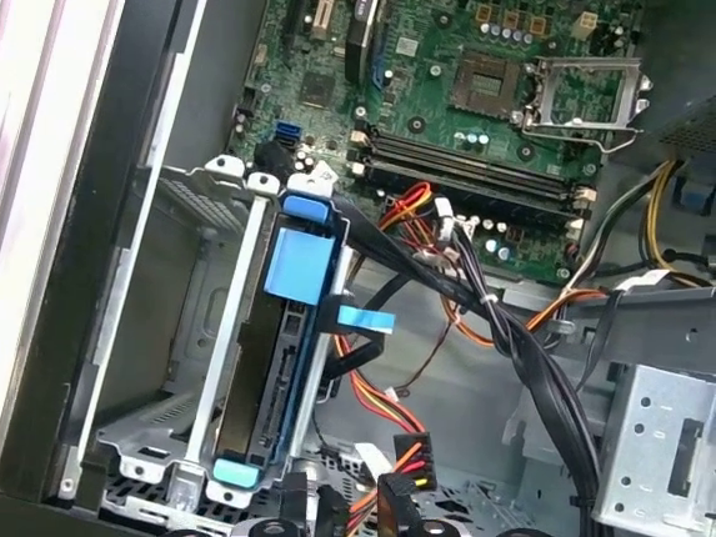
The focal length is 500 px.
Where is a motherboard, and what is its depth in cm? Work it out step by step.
Position in the image: (386, 96)
Endpoints: (248, 78), (612, 146)
Span in the image = sqrt((612 - 248)**2 + (146 - 78)**2) = 370 px
Actual span ~ 24.4 cm
Depth = focal length * actual span / span in the image = 500 * 24.4 / 370 = 33.0 cm
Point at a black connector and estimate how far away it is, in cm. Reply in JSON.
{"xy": [404, 442], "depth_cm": 21.3}
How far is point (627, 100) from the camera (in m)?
0.30
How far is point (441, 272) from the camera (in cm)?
29.0
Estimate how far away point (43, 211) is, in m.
0.36
